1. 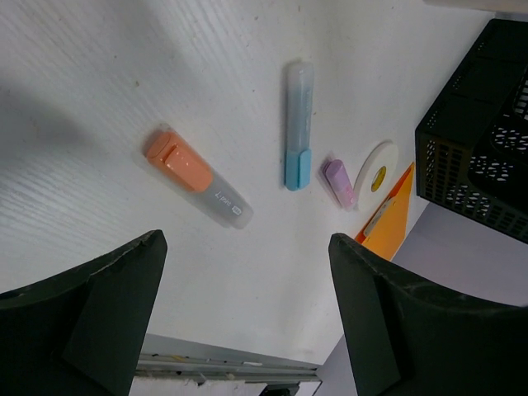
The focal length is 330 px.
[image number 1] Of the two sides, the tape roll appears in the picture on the right.
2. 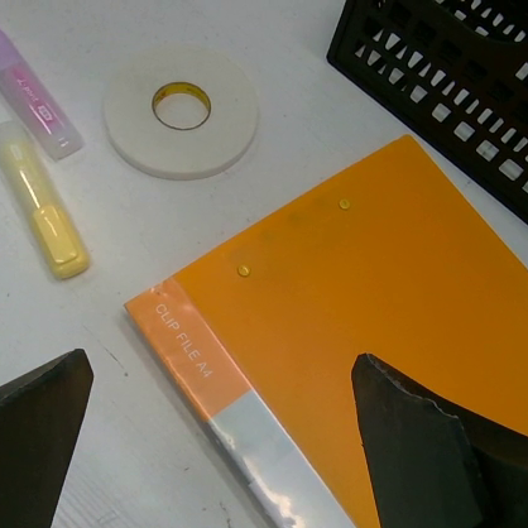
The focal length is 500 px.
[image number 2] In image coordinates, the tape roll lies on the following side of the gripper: left.
